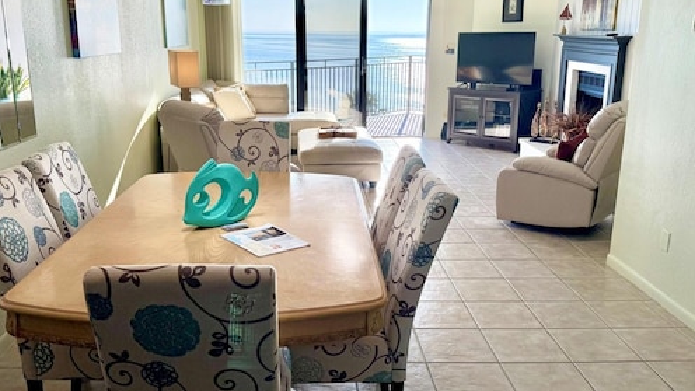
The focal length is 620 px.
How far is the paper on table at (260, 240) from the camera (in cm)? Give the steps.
Opposite edges: (221, 235), (309, 246)
Real size ≈ 30.8 cm
Size in pixels = √((309 − 221)² + (246 − 235)²) = 89 px
Distance from the camera = focal length × real size ÷ size in pixels = 620 × 30.8 ÷ 89 = 214.6 cm
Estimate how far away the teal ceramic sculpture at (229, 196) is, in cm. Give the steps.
Opposite edges: (185, 194), (259, 194)
Real size ≈ 28.4 cm
Size in pixels = 259 − 185 = 74 px
Distance from the camera = focal length × real size ÷ size in pixels = 620 × 28.4 ÷ 74 = 237.9 cm
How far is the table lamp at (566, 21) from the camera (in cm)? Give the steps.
Opposite edges: (569, 5), (560, 33)
Real size ≈ 33.1 cm
Size in pixels = √((569 − 560)² + (33 − 5)²) = 29 px
Distance from the camera = focal length × real size ÷ size in pixels = 620 × 33.1 ÷ 29 = 707.7 cm
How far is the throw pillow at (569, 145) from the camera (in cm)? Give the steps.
Opposite edges: (582, 129), (563, 160)
Real size ≈ 28.8 cm
Size in pixels = √((582 − 563)² + (160 − 129)²) = 36 px
Distance from the camera = focal length × real size ÷ size in pixels = 620 × 28.8 ÷ 36 = 496.0 cm
